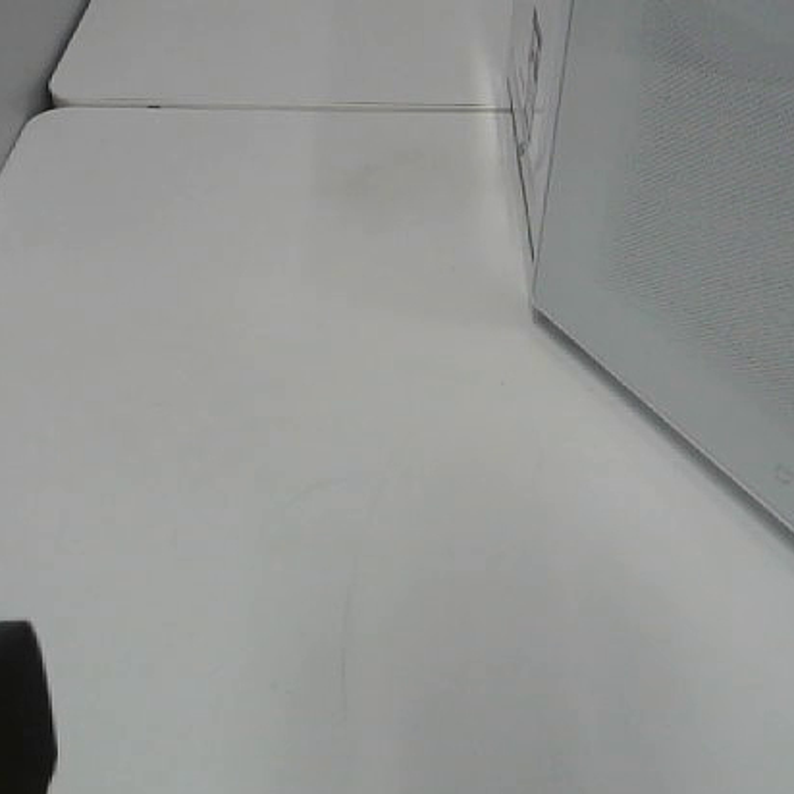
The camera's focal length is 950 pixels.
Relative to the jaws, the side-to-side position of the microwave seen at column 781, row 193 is 14.0 cm right.
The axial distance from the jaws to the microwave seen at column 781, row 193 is 26.5 cm.
